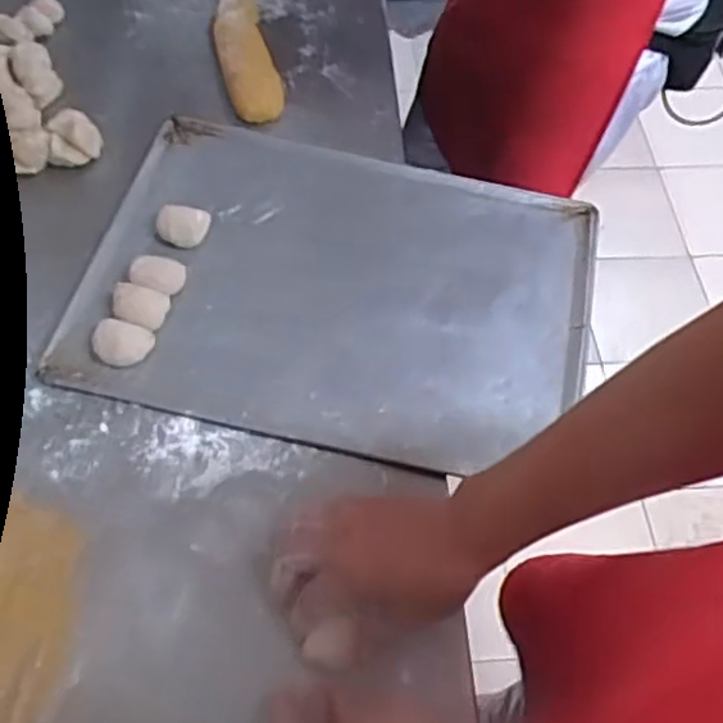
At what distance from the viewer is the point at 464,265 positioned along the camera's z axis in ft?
2.476

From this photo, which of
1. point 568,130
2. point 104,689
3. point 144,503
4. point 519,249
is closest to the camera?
point 104,689

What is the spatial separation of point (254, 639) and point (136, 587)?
0.094 meters

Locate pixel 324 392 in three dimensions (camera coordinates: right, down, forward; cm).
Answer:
(-3.1, 2.7, 66.6)

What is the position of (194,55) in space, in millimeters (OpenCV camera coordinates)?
(-196, -359, 908)

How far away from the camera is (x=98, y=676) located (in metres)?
0.528

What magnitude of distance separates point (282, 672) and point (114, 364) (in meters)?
0.293

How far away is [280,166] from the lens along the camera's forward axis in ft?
2.661

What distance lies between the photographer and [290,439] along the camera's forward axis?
643 millimetres

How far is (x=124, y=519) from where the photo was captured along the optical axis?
587mm

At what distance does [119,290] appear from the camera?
68.4cm

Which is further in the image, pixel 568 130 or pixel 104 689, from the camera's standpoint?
pixel 568 130

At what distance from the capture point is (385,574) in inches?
19.72

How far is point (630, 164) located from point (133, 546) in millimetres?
1835

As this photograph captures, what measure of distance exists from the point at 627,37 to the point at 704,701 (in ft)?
2.534

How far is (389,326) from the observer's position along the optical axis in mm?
712

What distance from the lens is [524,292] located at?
0.738 meters

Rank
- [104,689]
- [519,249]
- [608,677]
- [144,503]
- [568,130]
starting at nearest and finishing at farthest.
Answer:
[608,677] < [104,689] < [144,503] < [519,249] < [568,130]

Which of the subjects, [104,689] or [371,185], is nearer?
[104,689]

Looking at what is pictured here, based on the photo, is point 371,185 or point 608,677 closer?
point 608,677

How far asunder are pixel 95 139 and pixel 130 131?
0.038m

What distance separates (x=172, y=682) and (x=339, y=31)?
2.471 feet

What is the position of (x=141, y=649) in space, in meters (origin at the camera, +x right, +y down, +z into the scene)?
(-0.155, 0.203, 0.546)
